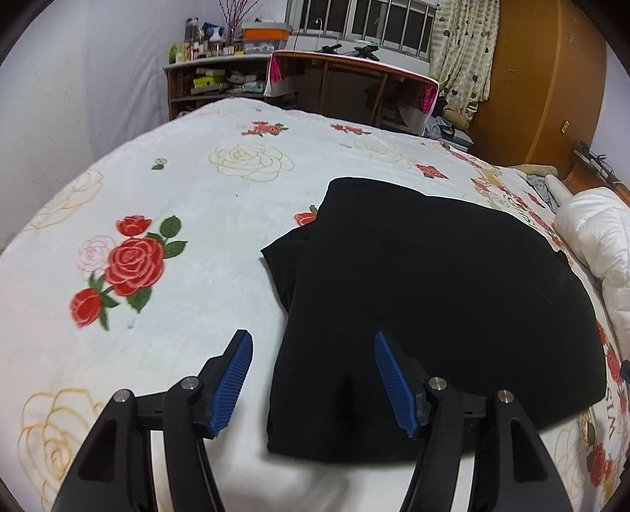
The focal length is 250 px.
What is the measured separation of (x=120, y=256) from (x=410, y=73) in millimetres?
1235

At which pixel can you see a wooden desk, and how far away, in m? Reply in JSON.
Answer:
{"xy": [324, 86], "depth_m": 1.209}

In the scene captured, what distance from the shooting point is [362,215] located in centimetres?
26.9

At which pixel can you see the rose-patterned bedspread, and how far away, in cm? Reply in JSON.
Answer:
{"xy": [174, 202], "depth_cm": 33.3}

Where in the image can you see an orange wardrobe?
[546, 72]

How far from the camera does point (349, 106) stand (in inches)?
59.73

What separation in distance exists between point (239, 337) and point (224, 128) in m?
0.685

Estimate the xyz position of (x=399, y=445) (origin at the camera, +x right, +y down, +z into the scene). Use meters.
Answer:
(0.055, 0.121, 0.119)

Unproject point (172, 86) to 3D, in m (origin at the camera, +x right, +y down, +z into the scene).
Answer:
(-0.927, -1.137, 1.146)

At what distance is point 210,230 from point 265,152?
0.304m

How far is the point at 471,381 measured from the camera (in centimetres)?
14.8

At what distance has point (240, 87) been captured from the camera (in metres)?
1.263

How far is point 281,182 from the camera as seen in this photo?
43.4 centimetres

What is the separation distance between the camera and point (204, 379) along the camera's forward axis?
0.072 meters

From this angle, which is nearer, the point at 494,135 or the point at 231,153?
the point at 231,153

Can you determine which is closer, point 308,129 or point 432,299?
point 432,299

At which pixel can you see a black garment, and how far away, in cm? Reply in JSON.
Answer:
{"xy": [437, 299], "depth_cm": 19.8}

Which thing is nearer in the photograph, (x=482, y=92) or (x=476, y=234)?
(x=476, y=234)

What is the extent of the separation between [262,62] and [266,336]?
1.667 meters

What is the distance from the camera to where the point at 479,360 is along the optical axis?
0.160 m

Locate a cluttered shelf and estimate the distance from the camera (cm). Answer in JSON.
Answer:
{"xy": [211, 80], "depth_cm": 118.9}

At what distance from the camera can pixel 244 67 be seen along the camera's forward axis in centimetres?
122.1
